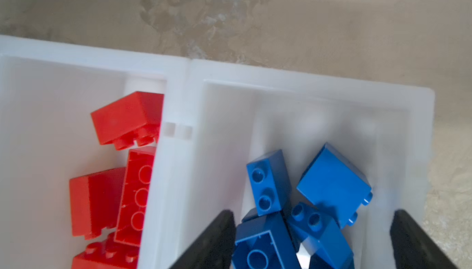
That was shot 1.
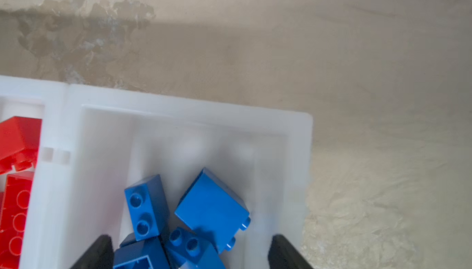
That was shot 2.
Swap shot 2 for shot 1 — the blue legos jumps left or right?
Right.
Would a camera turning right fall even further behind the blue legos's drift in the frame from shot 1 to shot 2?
Yes.
